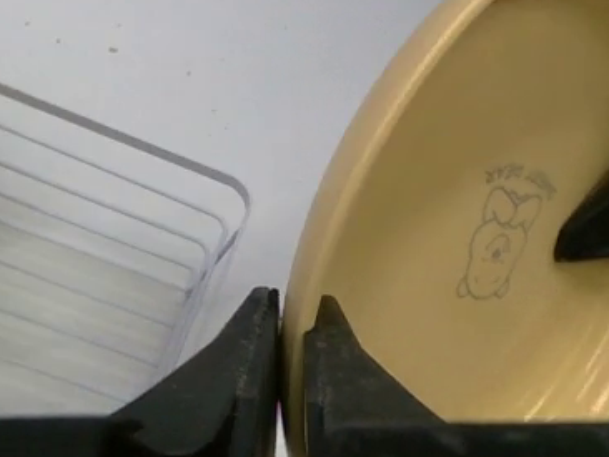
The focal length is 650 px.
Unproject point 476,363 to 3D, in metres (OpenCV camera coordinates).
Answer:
(0.058, 0.045, 0.218)

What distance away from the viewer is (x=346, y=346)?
0.360ft

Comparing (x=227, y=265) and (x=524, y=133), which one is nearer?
(x=524, y=133)

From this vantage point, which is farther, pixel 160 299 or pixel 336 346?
pixel 160 299

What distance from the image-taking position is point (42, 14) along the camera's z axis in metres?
0.614

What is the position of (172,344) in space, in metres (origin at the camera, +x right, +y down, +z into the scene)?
(-0.021, 0.019, 0.105)

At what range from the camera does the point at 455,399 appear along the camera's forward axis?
8.1 cm

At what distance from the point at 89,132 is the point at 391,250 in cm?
43.5

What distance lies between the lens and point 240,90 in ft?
2.088

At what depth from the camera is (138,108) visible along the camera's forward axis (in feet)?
1.911

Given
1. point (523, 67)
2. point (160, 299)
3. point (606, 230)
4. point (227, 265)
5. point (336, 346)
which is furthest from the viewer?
point (227, 265)

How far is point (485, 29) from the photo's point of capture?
0.519ft

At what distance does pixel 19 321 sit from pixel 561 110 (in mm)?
370

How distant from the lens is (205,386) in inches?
3.63

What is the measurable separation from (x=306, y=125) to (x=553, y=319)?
1.408 feet

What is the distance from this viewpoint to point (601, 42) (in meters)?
0.190

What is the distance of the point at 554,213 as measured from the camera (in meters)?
0.219

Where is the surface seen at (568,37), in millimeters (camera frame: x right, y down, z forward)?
(75, -54, 182)

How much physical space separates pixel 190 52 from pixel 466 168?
1.688ft

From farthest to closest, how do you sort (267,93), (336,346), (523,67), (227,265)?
(267,93) > (227,265) > (523,67) > (336,346)

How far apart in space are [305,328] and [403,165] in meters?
0.057

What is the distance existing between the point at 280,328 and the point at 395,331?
29 mm

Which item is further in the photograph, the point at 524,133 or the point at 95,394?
the point at 524,133
